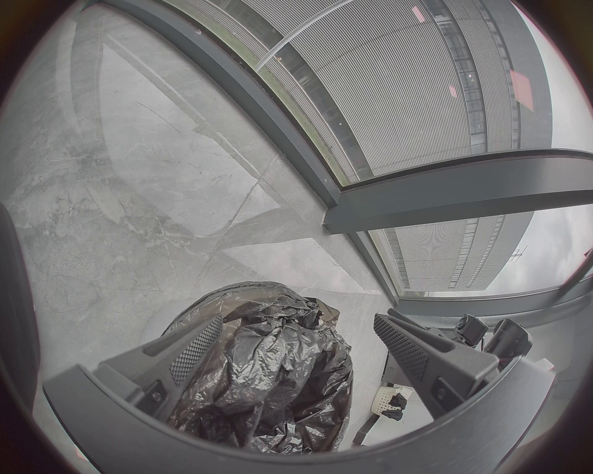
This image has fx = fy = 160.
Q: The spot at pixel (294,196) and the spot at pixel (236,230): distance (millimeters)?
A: 198 millimeters
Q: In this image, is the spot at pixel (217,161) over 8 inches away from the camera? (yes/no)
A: yes
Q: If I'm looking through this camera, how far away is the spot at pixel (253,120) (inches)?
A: 13.5 inches
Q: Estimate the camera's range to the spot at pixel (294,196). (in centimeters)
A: 43.4 centimeters
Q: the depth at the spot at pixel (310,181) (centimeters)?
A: 47.2 centimeters
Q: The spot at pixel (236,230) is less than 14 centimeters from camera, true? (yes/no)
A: no
